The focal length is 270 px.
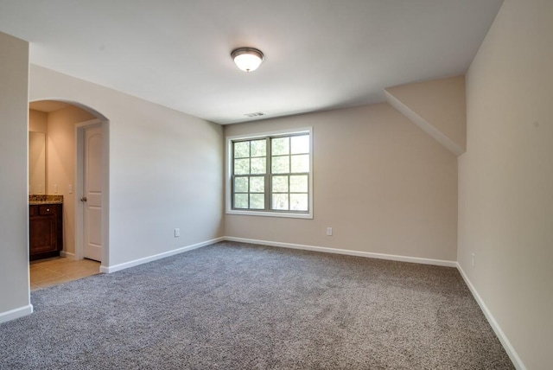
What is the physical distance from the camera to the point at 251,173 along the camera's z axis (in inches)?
212

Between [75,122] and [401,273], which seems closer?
[401,273]

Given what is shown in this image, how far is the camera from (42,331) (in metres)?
2.10

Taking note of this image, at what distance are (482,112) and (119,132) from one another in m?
4.22

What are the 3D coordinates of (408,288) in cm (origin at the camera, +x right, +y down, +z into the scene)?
(146, 114, 294)

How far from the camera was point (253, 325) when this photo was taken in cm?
216

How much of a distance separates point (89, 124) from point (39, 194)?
5.73 feet

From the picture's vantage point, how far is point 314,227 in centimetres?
466

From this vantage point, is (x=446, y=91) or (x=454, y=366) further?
(x=446, y=91)

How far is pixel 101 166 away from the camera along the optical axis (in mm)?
3879

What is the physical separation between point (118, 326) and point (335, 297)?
1957 mm

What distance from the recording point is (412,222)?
3.88 m

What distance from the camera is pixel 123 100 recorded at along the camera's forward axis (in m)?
3.71

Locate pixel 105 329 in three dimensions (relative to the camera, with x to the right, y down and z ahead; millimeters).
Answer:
(-1352, 1147, 2107)

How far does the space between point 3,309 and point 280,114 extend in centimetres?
420

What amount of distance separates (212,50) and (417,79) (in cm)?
243

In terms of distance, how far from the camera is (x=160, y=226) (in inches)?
166

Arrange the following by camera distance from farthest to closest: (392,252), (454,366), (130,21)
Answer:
1. (392,252)
2. (130,21)
3. (454,366)

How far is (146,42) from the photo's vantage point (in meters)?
2.41

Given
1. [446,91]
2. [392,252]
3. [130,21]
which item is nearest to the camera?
[130,21]

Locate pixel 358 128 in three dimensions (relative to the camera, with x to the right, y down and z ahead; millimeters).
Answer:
(1316, -912, 4285)

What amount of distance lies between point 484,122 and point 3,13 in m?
4.02

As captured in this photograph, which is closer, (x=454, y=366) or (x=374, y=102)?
(x=454, y=366)
